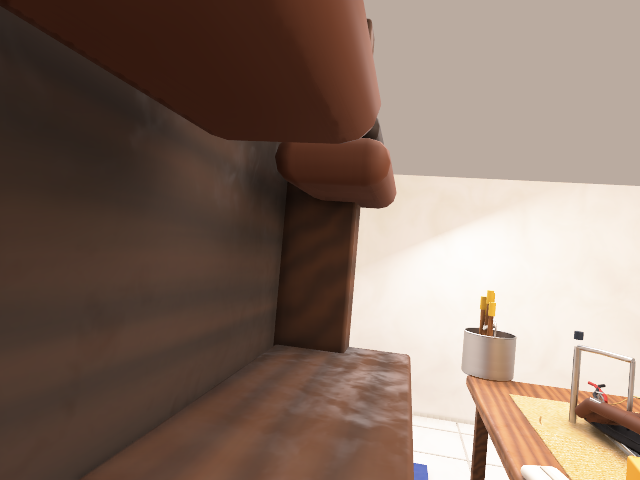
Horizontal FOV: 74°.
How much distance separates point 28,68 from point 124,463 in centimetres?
20.1

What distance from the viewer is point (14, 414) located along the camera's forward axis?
0.581ft

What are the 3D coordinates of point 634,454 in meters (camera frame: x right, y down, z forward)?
(0.989, 0.674, 1.325)

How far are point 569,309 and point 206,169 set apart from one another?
147.50 inches

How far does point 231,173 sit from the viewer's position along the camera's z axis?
368 mm

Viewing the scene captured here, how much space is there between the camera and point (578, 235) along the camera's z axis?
3381 mm

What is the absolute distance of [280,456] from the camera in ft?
0.827

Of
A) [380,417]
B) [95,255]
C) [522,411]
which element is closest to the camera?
[95,255]

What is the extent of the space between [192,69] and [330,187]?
26.6 centimetres

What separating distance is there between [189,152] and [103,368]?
15.0 centimetres

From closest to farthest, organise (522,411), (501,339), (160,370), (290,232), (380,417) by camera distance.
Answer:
(160,370)
(380,417)
(290,232)
(522,411)
(501,339)

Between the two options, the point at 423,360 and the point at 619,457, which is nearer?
the point at 619,457

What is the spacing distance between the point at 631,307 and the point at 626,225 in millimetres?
641

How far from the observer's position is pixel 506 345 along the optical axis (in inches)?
83.84

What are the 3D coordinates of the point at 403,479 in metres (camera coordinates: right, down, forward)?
(0.047, 0.135, 0.238)

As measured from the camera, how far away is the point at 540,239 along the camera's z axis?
3.437 m

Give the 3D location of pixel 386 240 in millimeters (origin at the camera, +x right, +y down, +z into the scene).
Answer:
(582, 4, 3688)

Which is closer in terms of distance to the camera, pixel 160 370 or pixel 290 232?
pixel 160 370

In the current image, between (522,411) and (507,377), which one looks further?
(507,377)

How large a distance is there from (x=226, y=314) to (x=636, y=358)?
393.8 centimetres

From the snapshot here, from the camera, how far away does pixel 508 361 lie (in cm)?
213.6

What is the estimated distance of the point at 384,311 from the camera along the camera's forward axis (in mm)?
3671

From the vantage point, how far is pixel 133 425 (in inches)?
10.18
